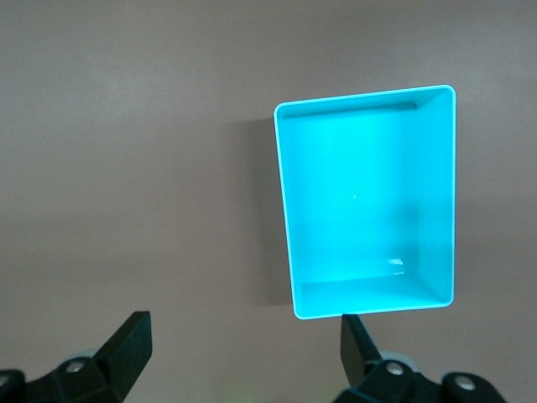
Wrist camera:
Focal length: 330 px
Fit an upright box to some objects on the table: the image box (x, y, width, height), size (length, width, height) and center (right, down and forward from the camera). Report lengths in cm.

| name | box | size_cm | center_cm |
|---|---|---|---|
| blue plastic bin | [274, 86, 182, 233] | [32.0, 23.9, 10.0] | [14.5, 0.4, 50.7] |

